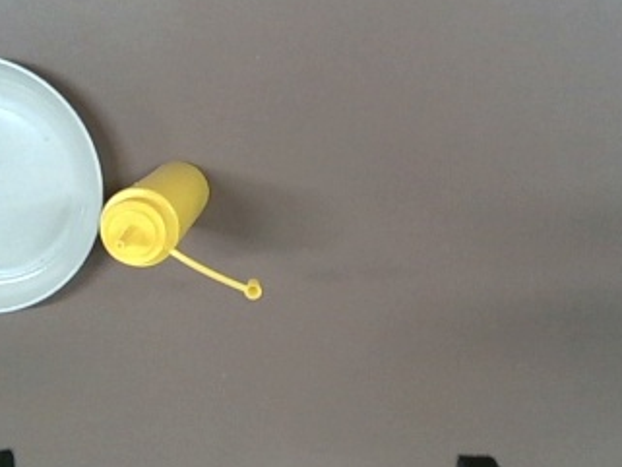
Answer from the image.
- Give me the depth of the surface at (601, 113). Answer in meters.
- 0.562 m
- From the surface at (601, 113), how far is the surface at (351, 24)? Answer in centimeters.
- 19.9 cm
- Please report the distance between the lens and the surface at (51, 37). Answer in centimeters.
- 55.0 cm
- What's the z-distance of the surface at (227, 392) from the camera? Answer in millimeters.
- 616 mm
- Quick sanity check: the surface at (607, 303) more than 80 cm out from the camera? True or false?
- false
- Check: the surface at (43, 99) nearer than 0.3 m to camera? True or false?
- false
